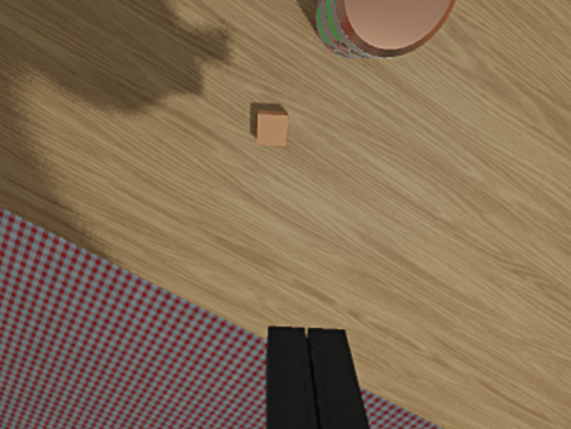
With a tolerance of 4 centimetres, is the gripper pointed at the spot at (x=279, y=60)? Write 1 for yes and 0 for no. 0
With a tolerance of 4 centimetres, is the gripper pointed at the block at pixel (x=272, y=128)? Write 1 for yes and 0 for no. 1
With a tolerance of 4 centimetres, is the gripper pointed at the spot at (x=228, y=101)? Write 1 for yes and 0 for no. 0
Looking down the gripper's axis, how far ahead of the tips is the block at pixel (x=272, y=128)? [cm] 24.1 centimetres
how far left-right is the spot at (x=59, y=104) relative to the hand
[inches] 8.3 inches to the left
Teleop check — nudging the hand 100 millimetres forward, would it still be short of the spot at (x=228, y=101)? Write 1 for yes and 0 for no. 1
